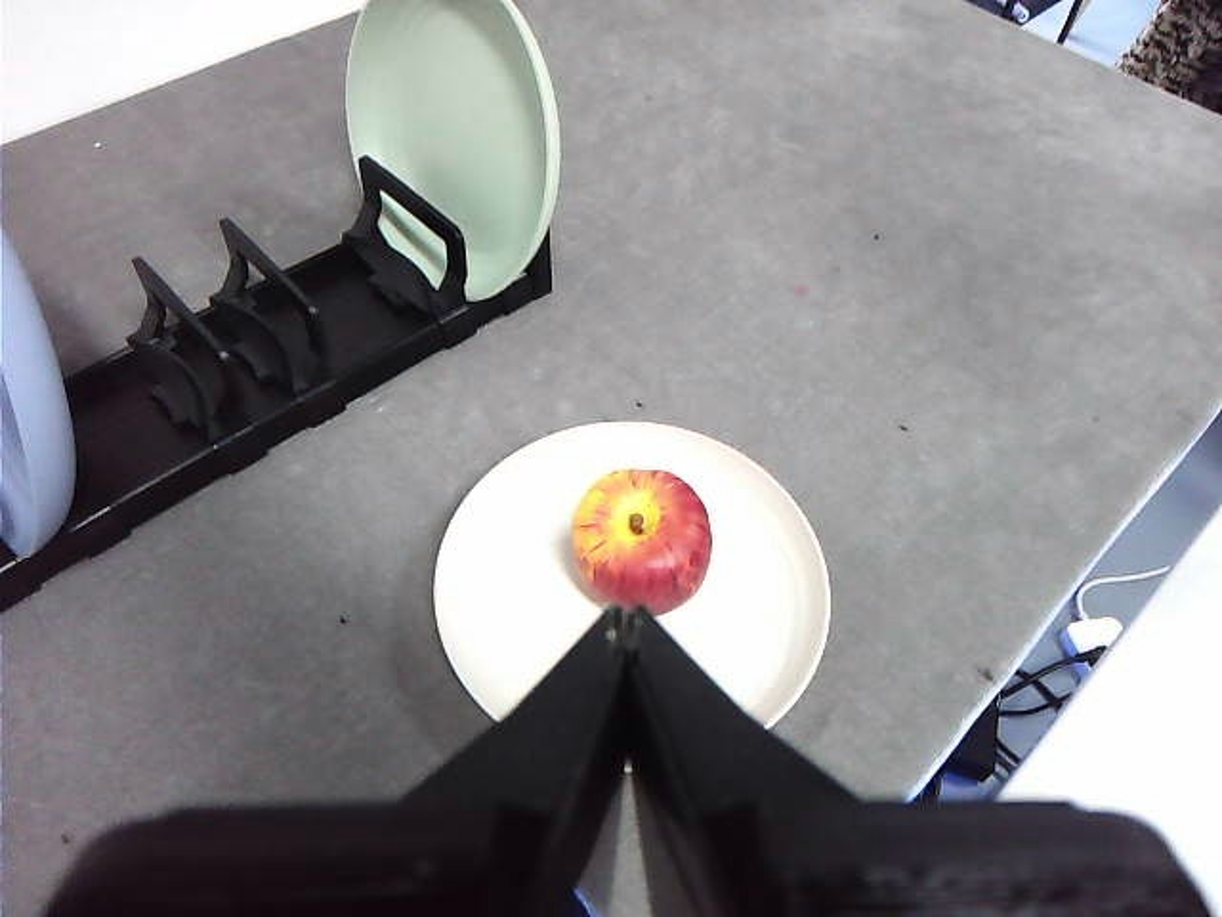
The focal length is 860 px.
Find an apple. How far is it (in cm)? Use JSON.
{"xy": [642, 539], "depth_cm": 42.8}
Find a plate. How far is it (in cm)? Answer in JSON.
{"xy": [510, 606], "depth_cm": 45.3}
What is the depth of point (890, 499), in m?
0.51
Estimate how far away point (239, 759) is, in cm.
41.0
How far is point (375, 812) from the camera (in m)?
0.06
